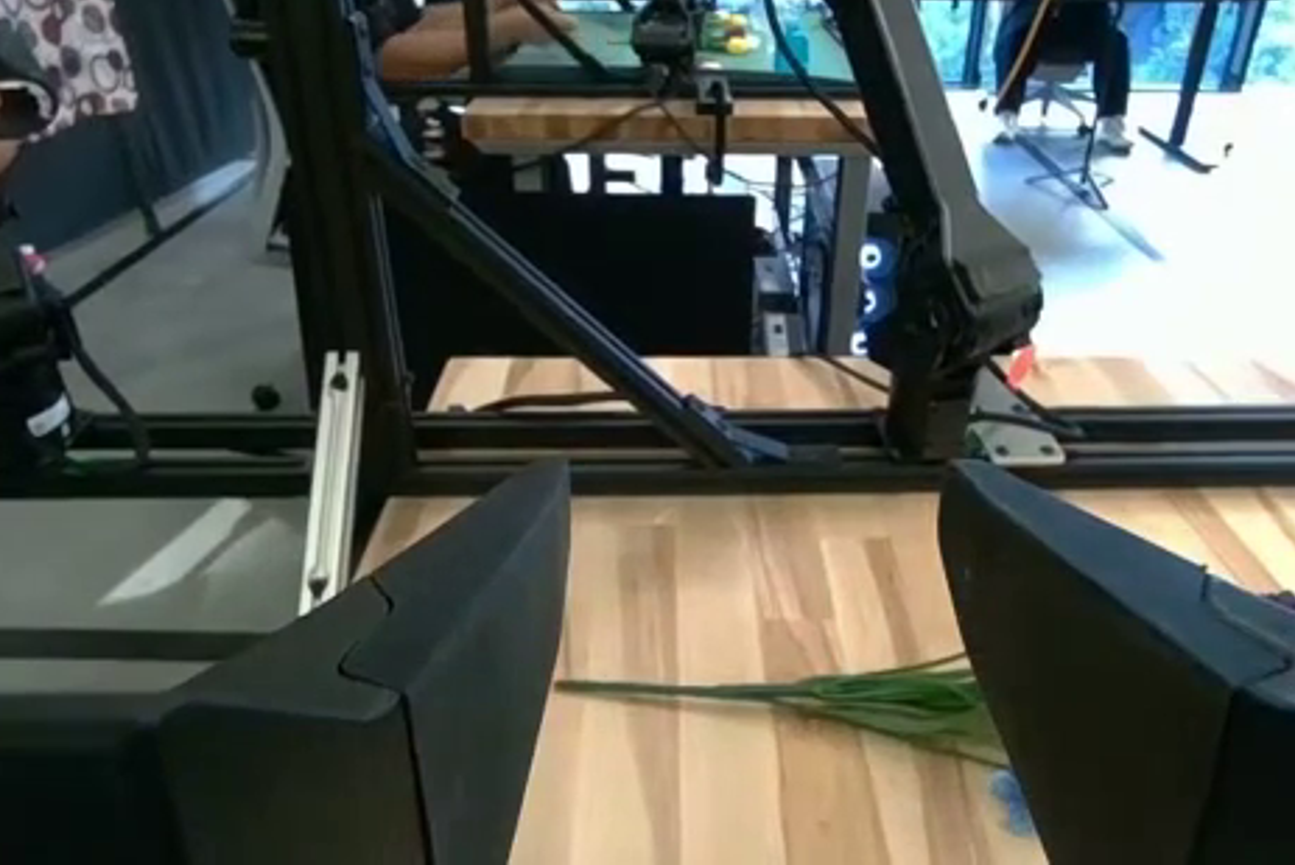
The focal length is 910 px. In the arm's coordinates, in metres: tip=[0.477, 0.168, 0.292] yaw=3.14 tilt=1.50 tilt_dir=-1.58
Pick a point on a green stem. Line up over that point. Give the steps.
Green stem: pixel (837, 695)
Where the gripper would land: below the image
Offset right in the image: about 0.058 m
Offset up in the image: about 0.241 m
Image right, in the arm's axes = (cos(yaw), sin(yaw)) = (cos(3.14), sin(3.14)) = (-1.000, 0.002)
Image up, in the arm's axes = (-sin(yaw), cos(yaw)) = (-0.002, -1.000)
Move = offset right * image right + offset up * image up = 0.058 * (-1.000, 0.002) + 0.241 * (-0.002, -1.000) = (-0.058, -0.241) m
Target = tip + move = (0.477, 0.168) + (-0.058, -0.241) = (0.419, -0.073) m
Distance to move = sqrt((-0.058)^2 + (-0.241)^2) = 0.248 m
Lined up to begin with (within 0.02 m)? 0.248 >= 0.02, so no
